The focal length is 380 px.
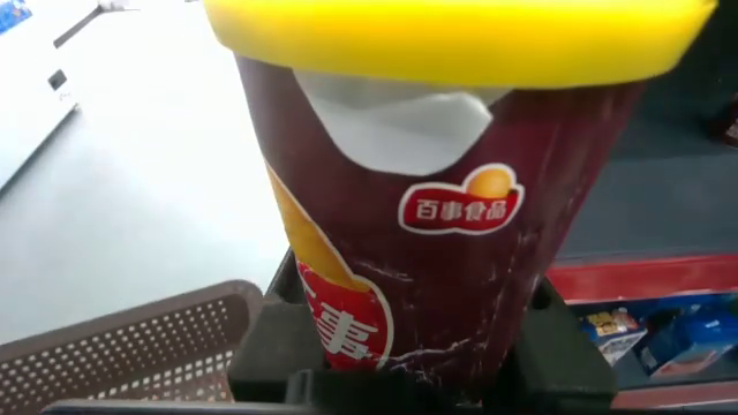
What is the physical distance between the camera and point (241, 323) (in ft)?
1.32
